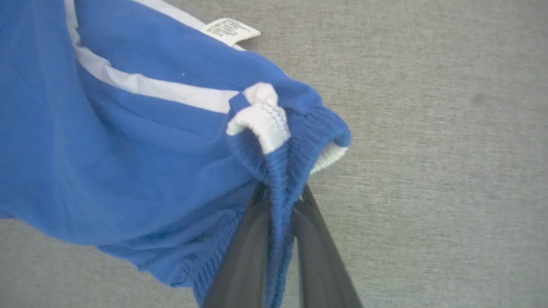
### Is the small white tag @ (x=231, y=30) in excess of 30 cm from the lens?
No

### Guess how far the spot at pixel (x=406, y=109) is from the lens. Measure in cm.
About 12.0 cm

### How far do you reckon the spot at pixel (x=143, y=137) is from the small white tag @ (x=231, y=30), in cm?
About 8.3 cm

